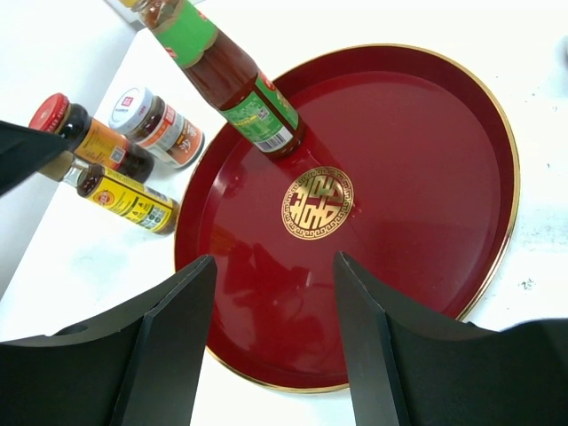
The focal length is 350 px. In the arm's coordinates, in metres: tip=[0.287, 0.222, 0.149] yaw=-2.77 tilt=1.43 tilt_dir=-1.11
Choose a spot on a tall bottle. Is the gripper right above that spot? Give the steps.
Tall bottle: pixel (219, 68)
Where the gripper would land: (375, 320)
Offset right in the image ≈ -0.052 m
Offset up in the image ≈ 0.169 m
Image right, in the arm's axes = (cos(yaw), sin(yaw)) = (cos(-2.77), sin(-2.77)) = (-0.932, -0.363)
Image up, in the arm's axes = (-sin(yaw), cos(yaw)) = (0.363, -0.932)
Move = offset right × image right + offset up × image up = -0.052 × (-0.932, -0.363) + 0.169 × (0.363, -0.932) = (0.110, -0.139) m
Goal = tip + move = (0.287, 0.222) + (0.110, -0.139) = (0.397, 0.083) m
Distance to move = √(0.110² + (-0.139)²) = 0.177 m
Lined up (within 0.02 m)? 0.177 ≥ 0.02, so no
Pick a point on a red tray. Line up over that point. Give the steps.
Red tray: pixel (401, 177)
Where the gripper would land: (375, 320)
Offset right in the image ≈ 0.038 m
Offset up in the image ≈ 0.105 m
Image right, in the arm's axes = (cos(yaw), sin(yaw)) = (cos(-2.77), sin(-2.77)) = (-0.932, -0.363)
Image up, in the arm's axes = (-sin(yaw), cos(yaw)) = (0.363, -0.932)
Move = offset right × image right + offset up × image up = 0.038 × (-0.932, -0.363) + 0.105 × (0.363, -0.932) = (0.003, -0.112) m
Goal = tip + move = (0.287, 0.222) + (0.003, -0.112) = (0.290, 0.110) m
Distance to move = √(0.003² + (-0.112)²) = 0.112 m
Lined up to begin with (within 0.02 m)? 0.112 ≥ 0.02, so no
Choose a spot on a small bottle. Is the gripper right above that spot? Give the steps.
Small bottle: pixel (117, 193)
Where the gripper would land: (375, 320)
Offset right in the image ≈ -0.215 m
Offset up in the image ≈ 0.137 m
Image right, in the arm's axes = (cos(yaw), sin(yaw)) = (cos(-2.77), sin(-2.77)) = (-0.932, -0.363)
Image up, in the arm's axes = (-sin(yaw), cos(yaw)) = (0.363, -0.932)
Move = offset right × image right + offset up × image up = -0.215 × (-0.932, -0.363) + 0.137 × (0.363, -0.932) = (0.250, -0.050) m
Goal = tip + move = (0.287, 0.222) + (0.250, -0.050) = (0.537, 0.172) m
Distance to move = √(0.250² + (-0.050)²) = 0.255 m
Lined up (within 0.02 m)? 0.255 ≥ 0.02, so no
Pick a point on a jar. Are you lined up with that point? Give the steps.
Jar: pixel (93, 142)
Where the gripper would land: (375, 320)
Offset right in the image ≈ -0.285 m
Offset up in the image ≈ 0.232 m
Image right, in the arm's axes = (cos(yaw), sin(yaw)) = (cos(-2.77), sin(-2.77)) = (-0.932, -0.363)
Image up, in the arm's axes = (-sin(yaw), cos(yaw)) = (0.363, -0.932)
Move = offset right × image right + offset up × image up = -0.285 × (-0.932, -0.363) + 0.232 × (0.363, -0.932) = (0.350, -0.113) m
Goal = tip + move = (0.287, 0.222) + (0.350, -0.113) = (0.637, 0.109) m
Distance to move = √(0.350² + (-0.113)²) = 0.368 m
Lined up (within 0.02 m)? 0.368 ≥ 0.02, so no
